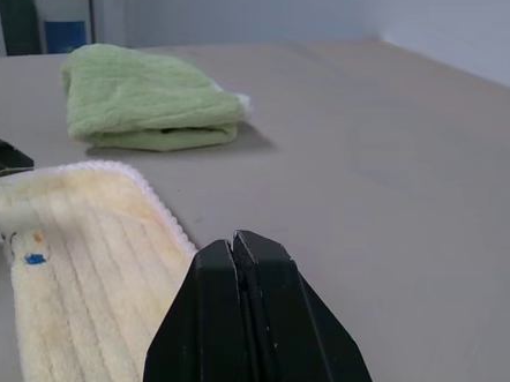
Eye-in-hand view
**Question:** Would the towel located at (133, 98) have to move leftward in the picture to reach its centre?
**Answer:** no

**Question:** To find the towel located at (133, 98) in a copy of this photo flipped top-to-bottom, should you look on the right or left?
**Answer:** left

